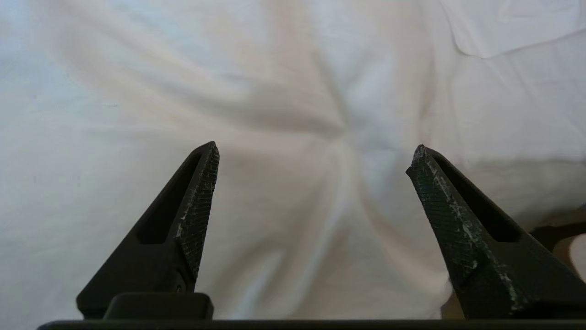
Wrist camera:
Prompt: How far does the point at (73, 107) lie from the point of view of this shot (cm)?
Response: 16.4 cm

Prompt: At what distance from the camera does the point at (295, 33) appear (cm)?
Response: 15.2 cm

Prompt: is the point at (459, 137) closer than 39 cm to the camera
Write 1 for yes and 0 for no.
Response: 1

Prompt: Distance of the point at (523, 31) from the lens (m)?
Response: 0.223 m

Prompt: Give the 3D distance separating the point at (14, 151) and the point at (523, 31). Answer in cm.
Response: 34.8 cm

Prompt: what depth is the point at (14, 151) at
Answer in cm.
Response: 15.9 cm

